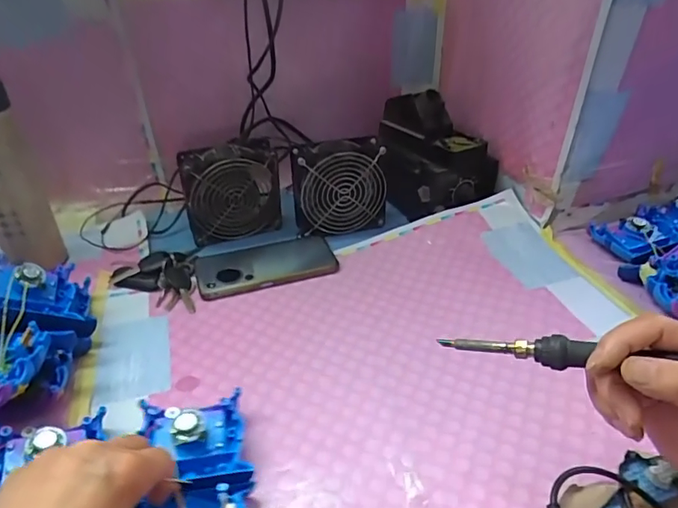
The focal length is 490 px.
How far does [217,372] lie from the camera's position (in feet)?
1.55

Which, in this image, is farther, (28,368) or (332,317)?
(332,317)

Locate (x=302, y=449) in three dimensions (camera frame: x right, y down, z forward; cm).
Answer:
(-3.0, 16.2, 40.7)

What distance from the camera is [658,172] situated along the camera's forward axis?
0.64 metres

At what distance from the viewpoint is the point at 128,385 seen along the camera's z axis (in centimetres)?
45.9

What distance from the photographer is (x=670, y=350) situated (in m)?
0.29

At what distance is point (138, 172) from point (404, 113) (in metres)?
0.39

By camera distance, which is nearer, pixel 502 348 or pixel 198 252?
pixel 502 348

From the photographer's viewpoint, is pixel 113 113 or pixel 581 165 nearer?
pixel 581 165

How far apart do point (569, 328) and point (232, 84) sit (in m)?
0.52

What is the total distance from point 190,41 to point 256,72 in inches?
3.57

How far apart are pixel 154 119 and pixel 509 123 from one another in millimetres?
486

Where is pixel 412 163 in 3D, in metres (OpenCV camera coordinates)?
(0.101, -0.125, 0.675)

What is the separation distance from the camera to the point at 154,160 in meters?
0.71

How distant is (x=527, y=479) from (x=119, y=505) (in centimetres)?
29.5

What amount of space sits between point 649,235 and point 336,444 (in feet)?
1.43

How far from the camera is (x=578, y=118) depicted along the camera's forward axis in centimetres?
53.3

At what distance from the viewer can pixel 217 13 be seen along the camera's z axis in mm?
613

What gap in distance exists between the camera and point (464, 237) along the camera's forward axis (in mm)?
624

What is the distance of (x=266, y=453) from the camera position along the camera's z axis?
40.2cm

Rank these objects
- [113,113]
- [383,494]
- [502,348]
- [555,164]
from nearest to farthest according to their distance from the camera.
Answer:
[502,348]
[383,494]
[555,164]
[113,113]

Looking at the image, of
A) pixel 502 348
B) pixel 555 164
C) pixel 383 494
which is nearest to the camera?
pixel 502 348

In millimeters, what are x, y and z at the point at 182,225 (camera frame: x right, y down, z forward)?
(-210, -38, 660)
